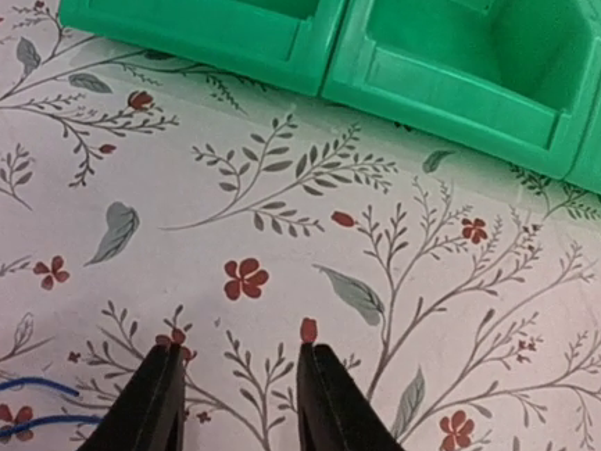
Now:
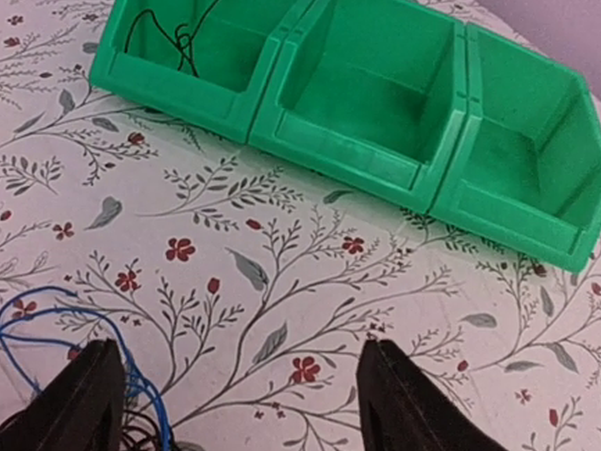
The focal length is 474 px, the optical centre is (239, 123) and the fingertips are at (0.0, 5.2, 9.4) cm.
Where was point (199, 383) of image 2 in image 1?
out of view
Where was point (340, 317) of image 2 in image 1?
[484, 341]
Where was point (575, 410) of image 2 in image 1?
out of view
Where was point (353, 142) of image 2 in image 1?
[473, 84]
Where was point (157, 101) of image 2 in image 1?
[170, 41]
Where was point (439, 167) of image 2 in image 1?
[581, 115]
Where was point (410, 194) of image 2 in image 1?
[547, 155]
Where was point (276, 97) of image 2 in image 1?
[363, 24]
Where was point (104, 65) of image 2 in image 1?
out of view
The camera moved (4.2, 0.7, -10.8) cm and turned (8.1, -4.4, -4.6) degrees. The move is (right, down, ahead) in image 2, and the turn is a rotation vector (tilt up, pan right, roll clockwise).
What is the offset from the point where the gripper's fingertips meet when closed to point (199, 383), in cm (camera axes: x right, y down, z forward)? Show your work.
In image 1: out of view, so can't triangulate
Depth ~ 20.3 cm
Right of the camera ~ -1.9 cm
Down from the camera ~ 12.4 cm
Offset = (right, down, depth) - fingertips = (-1.9, 12.4, 20.3) - (0.0, 5.2, 9.4) = (-1.9, 7.2, 10.9) cm
Between the fingers? no
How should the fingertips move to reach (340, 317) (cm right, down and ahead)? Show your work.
In image 1: (484, 341)
Lens distortion: too large to triangulate
Depth ~ 23.9 cm
Right of the camera ~ 5.5 cm
Down from the camera ~ 10.5 cm
Offset = (right, down, depth) - fingertips = (5.5, 10.5, 23.9) - (0.0, 5.2, 9.4) = (5.5, 5.3, 14.5) cm
Between the fingers? no
